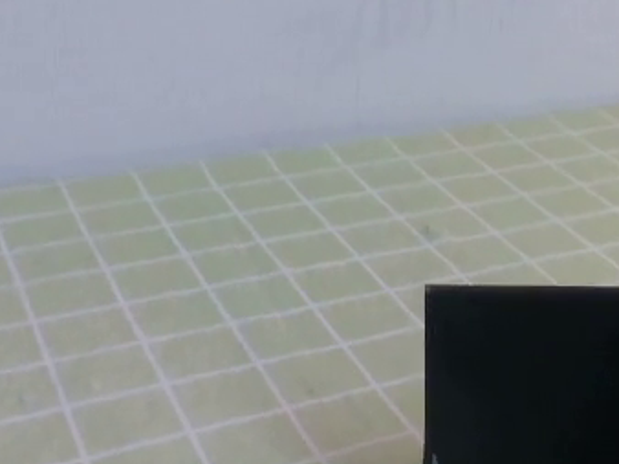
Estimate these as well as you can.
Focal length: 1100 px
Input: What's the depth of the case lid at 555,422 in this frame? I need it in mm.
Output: It's about 402 mm away.
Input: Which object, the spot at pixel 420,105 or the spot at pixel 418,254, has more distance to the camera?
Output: That's the spot at pixel 420,105.
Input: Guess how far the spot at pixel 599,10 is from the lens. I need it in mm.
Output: It's 839 mm away.
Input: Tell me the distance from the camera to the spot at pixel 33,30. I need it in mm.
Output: 684 mm.
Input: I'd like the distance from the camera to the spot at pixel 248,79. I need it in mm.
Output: I'd estimate 755 mm.
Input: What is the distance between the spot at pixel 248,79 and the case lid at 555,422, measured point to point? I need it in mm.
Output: Looks like 415 mm.
